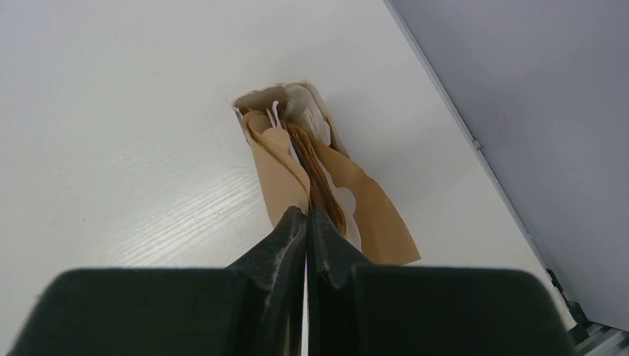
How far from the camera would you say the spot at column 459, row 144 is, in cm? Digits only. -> 36.4
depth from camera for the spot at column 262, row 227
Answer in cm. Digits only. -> 34.2
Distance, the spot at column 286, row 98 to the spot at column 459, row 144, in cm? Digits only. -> 23.3
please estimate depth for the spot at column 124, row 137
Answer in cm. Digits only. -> 33.6
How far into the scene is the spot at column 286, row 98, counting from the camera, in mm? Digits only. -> 225
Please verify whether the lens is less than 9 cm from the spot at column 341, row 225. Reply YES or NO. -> NO
